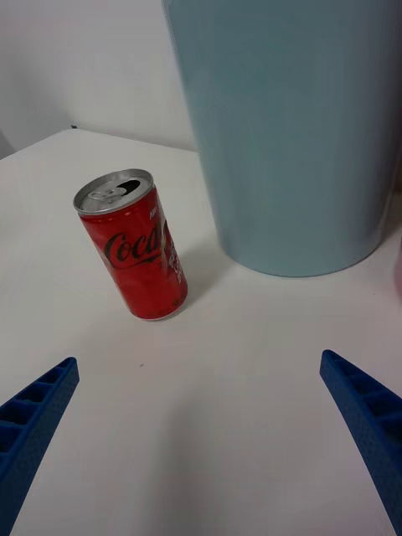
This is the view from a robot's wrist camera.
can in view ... yes
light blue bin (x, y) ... (294, 134)
